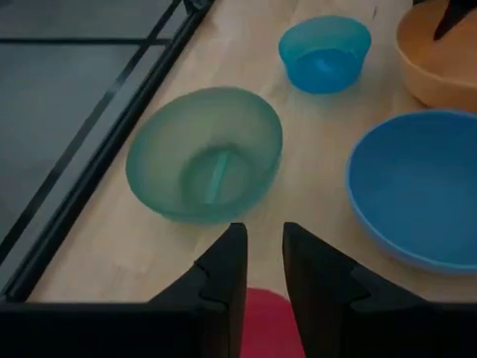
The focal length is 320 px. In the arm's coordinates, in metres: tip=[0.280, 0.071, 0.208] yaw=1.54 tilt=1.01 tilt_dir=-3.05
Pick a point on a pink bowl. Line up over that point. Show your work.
Pink bowl: at (268, 323)
Going straight down, the gripper lands at: (300, 350)
Gap right in the picture ≈ -0.026 m
Gap up in the picture ≈ 0.020 m
Picture right, in the arm's axes = (cos(yaw), sin(yaw)) = (cos(1.54), sin(1.54)) = (0.031, 1.000)
Picture up, in the arm's axes = (-sin(yaw), cos(yaw)) = (-1.000, 0.031)
Move = gap right × picture right + gap up × picture up = -0.026 × (0.031, 1.000) + 0.020 × (-1.000, 0.031) = (-0.021, -0.025) m
Goal = tip + move = (0.280, 0.071) + (-0.021, -0.025) = (0.259, 0.046) m
Distance to move = √((-0.021)² + (-0.025)²) = 0.033 m
Lined up to begin with (within 0.02 m)? 0.033 ≥ 0.02, so no
